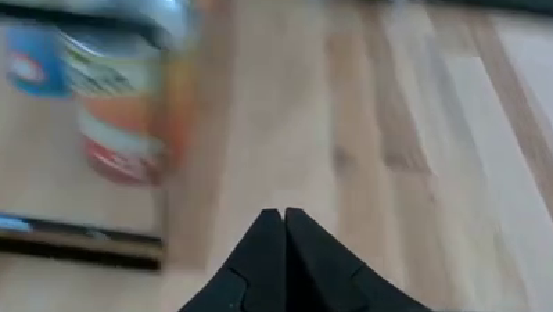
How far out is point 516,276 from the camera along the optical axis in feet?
1.090

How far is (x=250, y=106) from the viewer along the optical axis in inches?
15.59

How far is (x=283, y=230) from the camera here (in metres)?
0.091

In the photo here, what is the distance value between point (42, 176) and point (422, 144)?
1.000ft

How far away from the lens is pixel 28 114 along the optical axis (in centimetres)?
28.1

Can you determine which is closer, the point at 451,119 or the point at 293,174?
the point at 293,174

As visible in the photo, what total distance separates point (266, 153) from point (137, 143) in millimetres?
144

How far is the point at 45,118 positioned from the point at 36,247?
0.275ft

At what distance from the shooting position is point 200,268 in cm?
28.7

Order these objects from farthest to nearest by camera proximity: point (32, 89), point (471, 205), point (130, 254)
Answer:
point (471, 205), point (32, 89), point (130, 254)

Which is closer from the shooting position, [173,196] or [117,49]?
[117,49]

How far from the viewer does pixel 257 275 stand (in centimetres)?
7.1

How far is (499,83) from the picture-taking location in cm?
48.8

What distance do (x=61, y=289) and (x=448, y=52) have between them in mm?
447

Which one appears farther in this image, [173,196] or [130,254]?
[173,196]

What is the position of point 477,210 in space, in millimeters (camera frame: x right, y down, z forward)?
(155, 42, 366)

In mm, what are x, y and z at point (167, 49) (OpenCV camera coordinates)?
(-50, -49, 202)

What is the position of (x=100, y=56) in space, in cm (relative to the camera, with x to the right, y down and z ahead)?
(-7.8, -4.4, 19.2)

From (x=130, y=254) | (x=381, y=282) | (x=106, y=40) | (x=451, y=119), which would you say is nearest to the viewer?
(x=381, y=282)

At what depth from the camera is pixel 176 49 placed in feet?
0.678

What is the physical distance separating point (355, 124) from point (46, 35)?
25.9cm

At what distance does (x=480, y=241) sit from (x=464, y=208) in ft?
0.096

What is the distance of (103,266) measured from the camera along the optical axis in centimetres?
27.4
